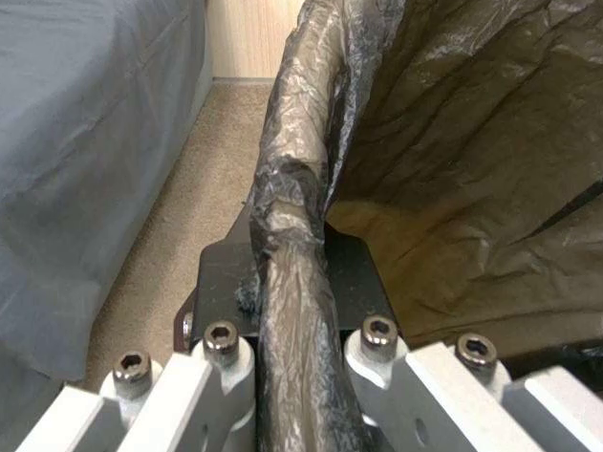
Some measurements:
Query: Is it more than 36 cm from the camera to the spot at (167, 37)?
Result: yes
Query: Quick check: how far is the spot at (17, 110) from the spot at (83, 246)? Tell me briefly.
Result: 12.6 cm or so.
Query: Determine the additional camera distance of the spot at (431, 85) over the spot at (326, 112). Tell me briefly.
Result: 6.1 cm, approximately.
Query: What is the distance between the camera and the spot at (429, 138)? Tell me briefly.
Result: Depth: 20.4 cm.
